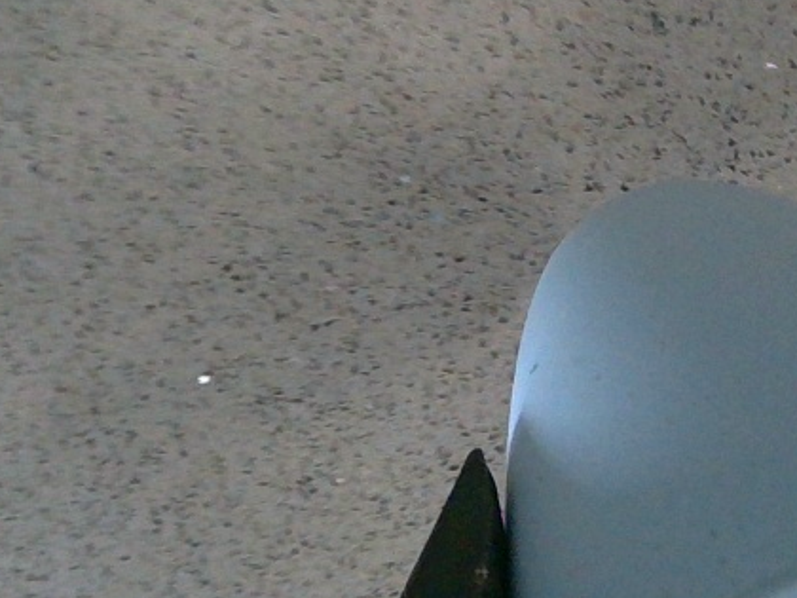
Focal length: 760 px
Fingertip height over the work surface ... 0.117 meters
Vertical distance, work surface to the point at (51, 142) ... 0.000 meters
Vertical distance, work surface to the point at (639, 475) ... 0.145 meters
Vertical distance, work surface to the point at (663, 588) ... 0.157 meters
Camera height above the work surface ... 0.216 meters
